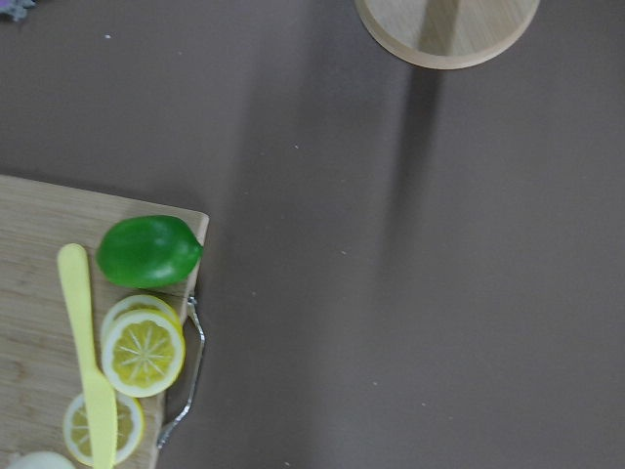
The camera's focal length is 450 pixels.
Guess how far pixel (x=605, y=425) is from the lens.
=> About 0.330 meters
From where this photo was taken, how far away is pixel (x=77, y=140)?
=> About 0.362 meters
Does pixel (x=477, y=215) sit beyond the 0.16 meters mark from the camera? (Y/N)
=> Y
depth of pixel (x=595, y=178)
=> About 0.344 meters
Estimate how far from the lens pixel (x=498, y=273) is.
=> About 0.341 meters
